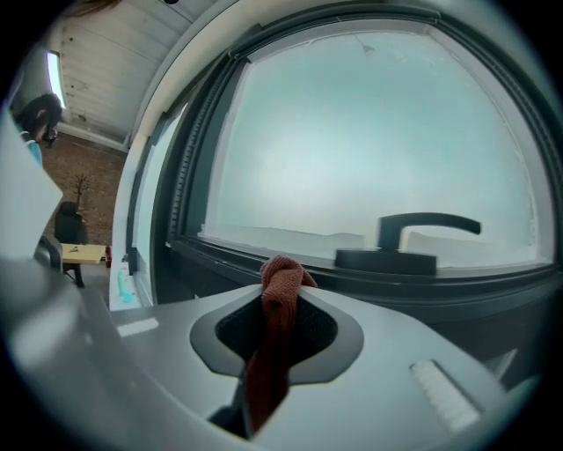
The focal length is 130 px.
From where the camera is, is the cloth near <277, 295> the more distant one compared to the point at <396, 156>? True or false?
False
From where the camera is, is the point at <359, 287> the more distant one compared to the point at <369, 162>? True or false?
False
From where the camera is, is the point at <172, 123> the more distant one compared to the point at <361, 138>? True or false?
True
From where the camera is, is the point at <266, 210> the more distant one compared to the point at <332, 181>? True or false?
True
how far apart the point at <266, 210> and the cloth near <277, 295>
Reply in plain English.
Straight-line distance, the point at <266, 210> to the cloth near <277, 295>: 0.173 m.
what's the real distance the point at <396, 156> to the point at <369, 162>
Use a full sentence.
A string stretched from the point at <396, 156> to the point at <369, 162> would measure 0.042 m.
